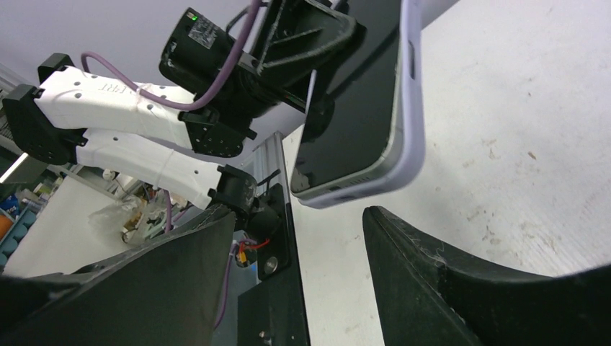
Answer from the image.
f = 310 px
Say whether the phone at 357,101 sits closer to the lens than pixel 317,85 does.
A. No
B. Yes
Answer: B
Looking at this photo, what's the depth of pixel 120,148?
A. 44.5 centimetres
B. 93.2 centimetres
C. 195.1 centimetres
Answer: A
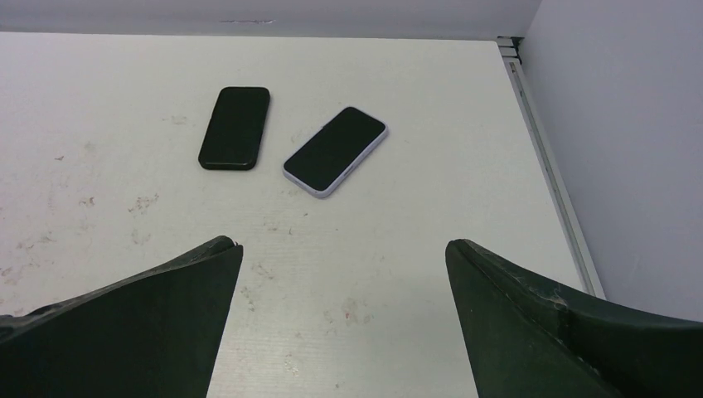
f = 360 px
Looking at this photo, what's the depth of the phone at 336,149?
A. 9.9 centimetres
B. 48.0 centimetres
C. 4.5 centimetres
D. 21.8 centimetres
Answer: B
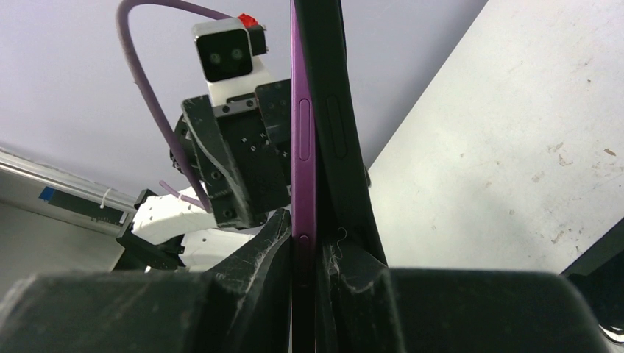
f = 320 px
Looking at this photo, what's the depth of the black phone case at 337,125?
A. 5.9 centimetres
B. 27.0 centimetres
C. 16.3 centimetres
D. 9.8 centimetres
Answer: D
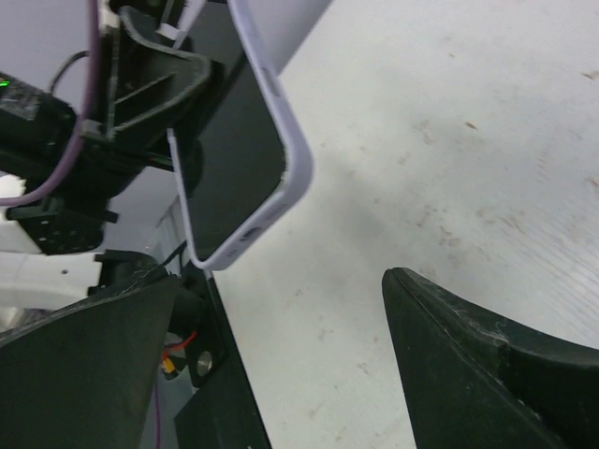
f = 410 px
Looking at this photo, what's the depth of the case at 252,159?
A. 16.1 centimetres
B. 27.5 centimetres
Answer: A
